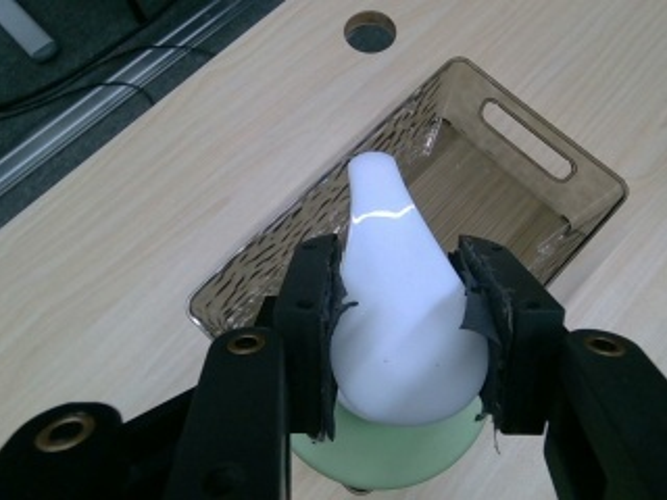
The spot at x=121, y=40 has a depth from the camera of 118.2 cm.
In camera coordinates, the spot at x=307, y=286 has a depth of 8.5 cm.
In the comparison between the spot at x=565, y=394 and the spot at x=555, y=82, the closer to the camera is the spot at x=565, y=394.
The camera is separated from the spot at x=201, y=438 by 5.3 cm.
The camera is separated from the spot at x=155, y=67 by 115.8 cm.
